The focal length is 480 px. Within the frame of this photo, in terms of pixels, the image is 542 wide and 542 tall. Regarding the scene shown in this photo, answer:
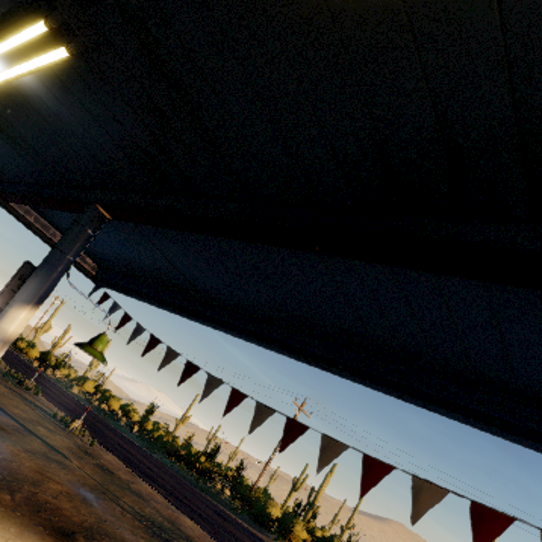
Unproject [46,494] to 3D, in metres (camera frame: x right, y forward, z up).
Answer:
(-4.35, 8.55, -4.34)

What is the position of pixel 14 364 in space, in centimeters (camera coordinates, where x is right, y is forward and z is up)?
(-1749, 3102, -643)

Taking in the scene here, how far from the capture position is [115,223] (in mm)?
6453

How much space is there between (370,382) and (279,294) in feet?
4.40

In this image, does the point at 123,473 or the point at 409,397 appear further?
the point at 123,473

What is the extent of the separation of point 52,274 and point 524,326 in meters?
4.52

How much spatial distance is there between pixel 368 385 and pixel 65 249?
12.0 feet

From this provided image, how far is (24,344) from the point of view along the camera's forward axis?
169ft

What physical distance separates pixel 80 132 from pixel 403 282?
323 centimetres

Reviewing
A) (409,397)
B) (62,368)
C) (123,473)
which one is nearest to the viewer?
(409,397)

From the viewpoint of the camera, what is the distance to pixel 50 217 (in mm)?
8268

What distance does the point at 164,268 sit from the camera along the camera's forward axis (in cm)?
702

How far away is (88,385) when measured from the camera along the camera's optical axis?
5529 cm

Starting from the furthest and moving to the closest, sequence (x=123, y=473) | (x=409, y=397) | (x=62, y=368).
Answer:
(x=62, y=368) → (x=123, y=473) → (x=409, y=397)

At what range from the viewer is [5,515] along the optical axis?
6501 millimetres

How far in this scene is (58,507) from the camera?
8189 millimetres

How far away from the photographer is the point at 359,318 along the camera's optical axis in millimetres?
4687

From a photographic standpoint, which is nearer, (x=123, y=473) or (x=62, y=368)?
(x=123, y=473)

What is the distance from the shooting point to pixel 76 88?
397 cm

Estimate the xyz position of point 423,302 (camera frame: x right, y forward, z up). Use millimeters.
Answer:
(1138, 3785, -267)

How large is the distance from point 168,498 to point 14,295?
13.0 meters

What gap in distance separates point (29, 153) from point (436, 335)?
5.15m
